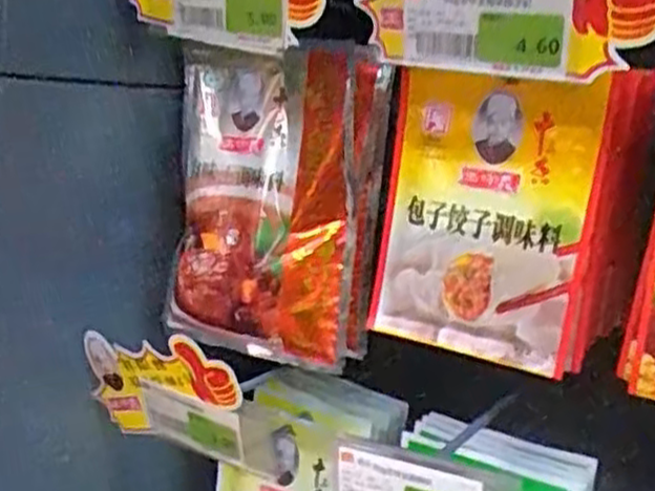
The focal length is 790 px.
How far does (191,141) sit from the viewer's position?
20.95 inches

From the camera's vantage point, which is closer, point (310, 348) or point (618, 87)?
point (618, 87)

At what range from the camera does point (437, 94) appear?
1.476ft

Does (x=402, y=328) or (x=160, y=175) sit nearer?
(x=402, y=328)

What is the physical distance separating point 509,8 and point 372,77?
132 mm

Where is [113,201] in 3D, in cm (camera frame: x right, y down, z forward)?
(-16.8, -3.4, 61.9)

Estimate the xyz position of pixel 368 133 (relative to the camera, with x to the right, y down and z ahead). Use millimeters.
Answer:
(25, -68, 481)

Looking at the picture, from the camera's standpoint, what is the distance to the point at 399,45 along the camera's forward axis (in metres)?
0.38

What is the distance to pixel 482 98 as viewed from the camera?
439 mm

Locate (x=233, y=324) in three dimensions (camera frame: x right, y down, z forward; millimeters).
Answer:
(-62, 52, 521)

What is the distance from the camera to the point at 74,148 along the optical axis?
55.4cm

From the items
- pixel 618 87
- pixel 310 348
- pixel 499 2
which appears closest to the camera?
pixel 499 2

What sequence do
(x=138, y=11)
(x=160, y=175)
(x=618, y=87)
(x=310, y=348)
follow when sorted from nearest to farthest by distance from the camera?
1. (x=618, y=87)
2. (x=138, y=11)
3. (x=310, y=348)
4. (x=160, y=175)

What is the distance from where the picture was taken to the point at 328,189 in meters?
0.48

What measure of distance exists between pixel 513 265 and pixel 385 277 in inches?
3.16

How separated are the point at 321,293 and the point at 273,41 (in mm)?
160

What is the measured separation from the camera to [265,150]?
0.50m

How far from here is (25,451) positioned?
727mm

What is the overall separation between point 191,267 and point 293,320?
0.08 meters

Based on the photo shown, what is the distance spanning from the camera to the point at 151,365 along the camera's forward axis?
48.5 cm

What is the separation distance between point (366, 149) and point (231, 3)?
121 millimetres

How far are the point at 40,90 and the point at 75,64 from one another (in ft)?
0.11

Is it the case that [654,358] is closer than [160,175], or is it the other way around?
[654,358]
